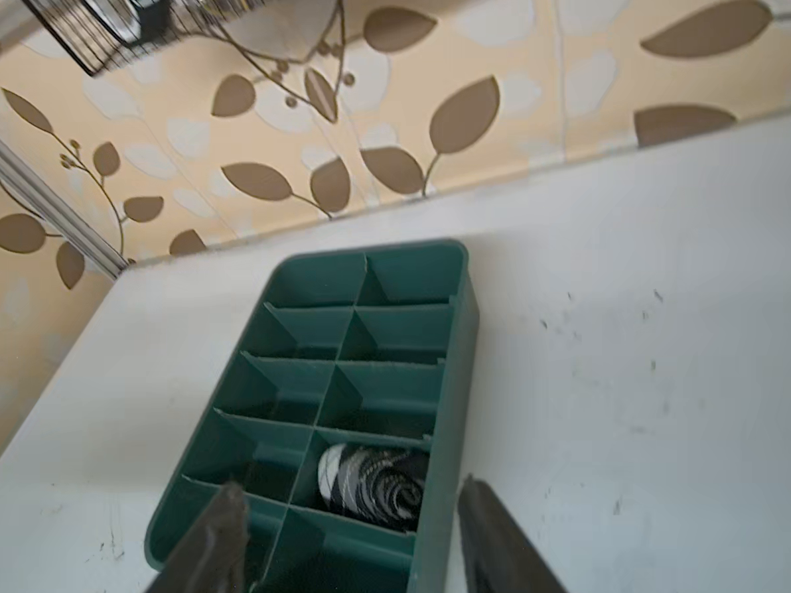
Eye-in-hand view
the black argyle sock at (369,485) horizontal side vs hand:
right
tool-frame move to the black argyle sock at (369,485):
1.5 cm to the right, 20.6 cm down, 16.3 cm forward
